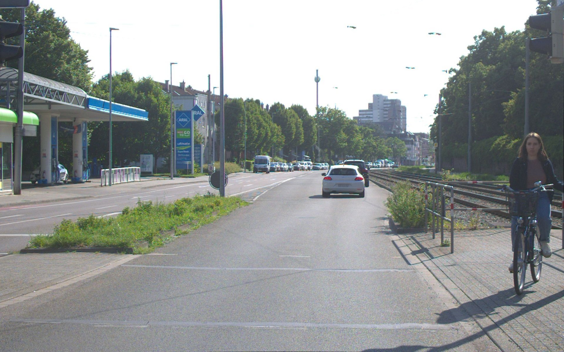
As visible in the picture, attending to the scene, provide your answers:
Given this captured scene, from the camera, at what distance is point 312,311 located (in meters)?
10.2

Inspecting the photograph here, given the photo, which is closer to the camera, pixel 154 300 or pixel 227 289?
pixel 154 300

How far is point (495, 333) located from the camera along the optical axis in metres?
8.85

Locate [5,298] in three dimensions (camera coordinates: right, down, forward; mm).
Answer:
(-2951, 1344, 10803)

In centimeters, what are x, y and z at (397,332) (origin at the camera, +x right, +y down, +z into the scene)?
(104, 142, 897)

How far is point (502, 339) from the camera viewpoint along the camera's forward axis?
339 inches

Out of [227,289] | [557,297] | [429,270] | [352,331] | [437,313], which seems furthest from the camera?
[429,270]

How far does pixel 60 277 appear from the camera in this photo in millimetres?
12398

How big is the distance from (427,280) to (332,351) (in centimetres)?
497

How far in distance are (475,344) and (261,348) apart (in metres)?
1.81

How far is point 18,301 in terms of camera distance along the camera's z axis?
10556 millimetres

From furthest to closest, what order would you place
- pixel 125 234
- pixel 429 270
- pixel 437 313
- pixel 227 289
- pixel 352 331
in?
1. pixel 125 234
2. pixel 429 270
3. pixel 227 289
4. pixel 437 313
5. pixel 352 331

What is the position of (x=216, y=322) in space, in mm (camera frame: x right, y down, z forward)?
(-595, 1401, 9431)

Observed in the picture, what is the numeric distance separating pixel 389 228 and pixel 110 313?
41.7 feet

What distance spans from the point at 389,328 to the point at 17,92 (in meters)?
43.3

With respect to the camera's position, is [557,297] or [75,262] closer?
[557,297]

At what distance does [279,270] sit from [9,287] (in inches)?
153

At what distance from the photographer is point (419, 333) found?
8902 mm

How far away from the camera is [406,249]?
17.2m

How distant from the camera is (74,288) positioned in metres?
11.6

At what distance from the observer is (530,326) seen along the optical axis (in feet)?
29.7

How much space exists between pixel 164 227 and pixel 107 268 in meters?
5.31
